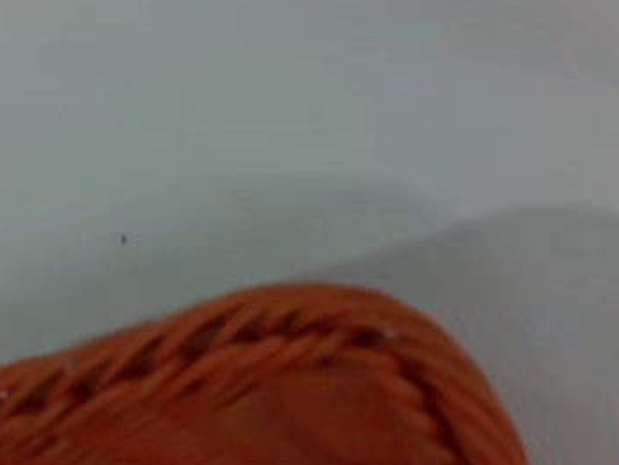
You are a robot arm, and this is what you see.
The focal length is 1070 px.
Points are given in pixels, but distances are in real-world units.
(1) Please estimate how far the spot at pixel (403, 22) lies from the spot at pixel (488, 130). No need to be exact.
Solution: 4 cm.
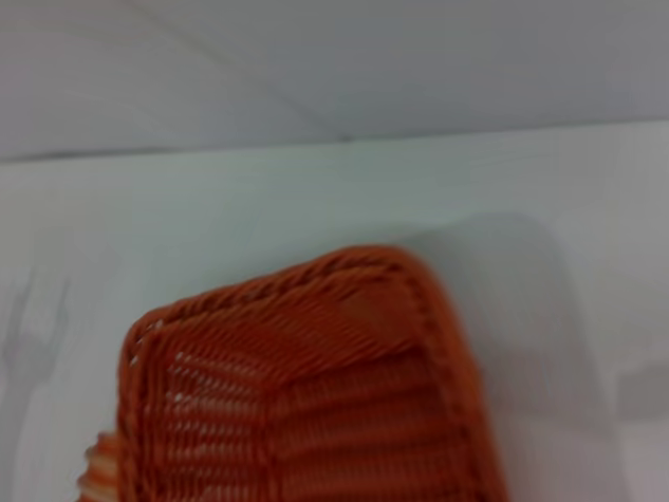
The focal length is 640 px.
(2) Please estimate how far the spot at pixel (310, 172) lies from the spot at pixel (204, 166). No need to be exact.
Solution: 11 cm.
